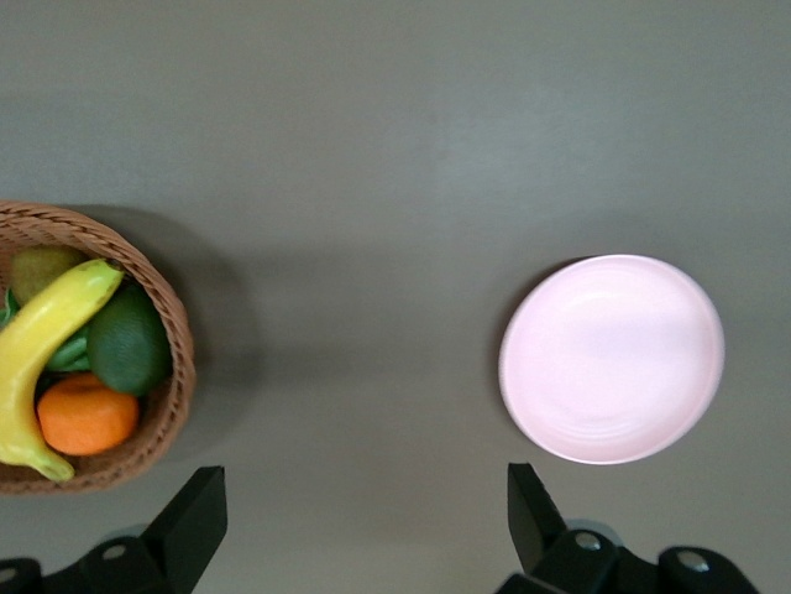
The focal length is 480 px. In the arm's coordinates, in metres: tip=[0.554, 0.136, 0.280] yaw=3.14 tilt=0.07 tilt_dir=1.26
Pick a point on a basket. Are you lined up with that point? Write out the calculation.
Basket: pixel (29, 223)
Where the gripper would land: (389, 309)
Offset right in the image: about -0.273 m
Offset up in the image: about 0.084 m
Image right, in the arm's axes = (cos(yaw), sin(yaw)) = (cos(3.14), sin(3.14)) = (-1.000, 0.002)
Image up, in the arm's axes = (-sin(yaw), cos(yaw)) = (-0.002, -1.000)
Move = offset right * image right + offset up * image up = -0.273 * (-1.000, 0.002) + 0.084 * (-0.002, -1.000) = (0.273, -0.085) m
Goal = tip + move = (0.554, 0.136) + (0.273, -0.085) = (0.827, 0.051) m
Distance to move = sqrt(0.273^2 + (-0.085)^2) = 0.286 m
Lined up (within 0.02 m)? 0.286 >= 0.02, so no
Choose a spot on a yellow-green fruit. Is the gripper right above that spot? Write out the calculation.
Yellow-green fruit: pixel (37, 265)
Where the gripper would land: (389, 309)
Offset right in the image: about -0.278 m
Offset up in the image: about 0.050 m
Image right, in the arm's axes = (cos(yaw), sin(yaw)) = (cos(3.14), sin(3.14)) = (-1.000, 0.002)
Image up, in the arm's axes = (-sin(yaw), cos(yaw)) = (-0.002, -1.000)
Move = offset right * image right + offset up * image up = -0.278 * (-1.000, 0.002) + 0.050 * (-0.002, -1.000) = (0.278, -0.051) m
Goal = tip + move = (0.554, 0.136) + (0.278, -0.051) = (0.832, 0.085) m
Distance to move = sqrt(0.278^2 + (-0.051)^2) = 0.283 m
Lined up (within 0.02 m)? 0.283 >= 0.02, so no
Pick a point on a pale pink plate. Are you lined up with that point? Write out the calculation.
Pale pink plate: pixel (613, 352)
Where the gripper would land: (389, 309)
Offset right in the image: about 0.208 m
Offset up in the image: about -0.042 m
Image right, in the arm's axes = (cos(yaw), sin(yaw)) = (cos(3.14), sin(3.14)) = (-1.000, 0.002)
Image up, in the arm's axes = (-sin(yaw), cos(yaw)) = (-0.002, -1.000)
Move = offset right * image right + offset up * image up = 0.208 * (-1.000, 0.002) + (-0.042) * (-0.002, -1.000) = (-0.208, 0.042) m
Goal = tip + move = (0.554, 0.136) + (-0.208, 0.042) = (0.346, 0.178) m
Distance to move = sqrt((-0.208)^2 + 0.042^2) = 0.212 m
Lined up (within 0.02 m)? 0.212 >= 0.02, so no
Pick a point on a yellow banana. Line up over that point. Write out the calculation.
Yellow banana: pixel (78, 293)
Where the gripper would land: (389, 309)
Offset right in the image: about -0.229 m
Offset up in the image: about 0.031 m
Image right, in the arm's axes = (cos(yaw), sin(yaw)) = (cos(3.14), sin(3.14)) = (-1.000, 0.002)
Image up, in the arm's axes = (-sin(yaw), cos(yaw)) = (-0.002, -1.000)
Move = offset right * image right + offset up * image up = -0.229 * (-1.000, 0.002) + 0.031 * (-0.002, -1.000) = (0.229, -0.031) m
Goal = tip + move = (0.554, 0.136) + (0.229, -0.031) = (0.783, 0.105) m
Distance to move = sqrt(0.229^2 + (-0.031)^2) = 0.231 m
Lined up before moving (within 0.02 m)? 0.231 >= 0.02, so no
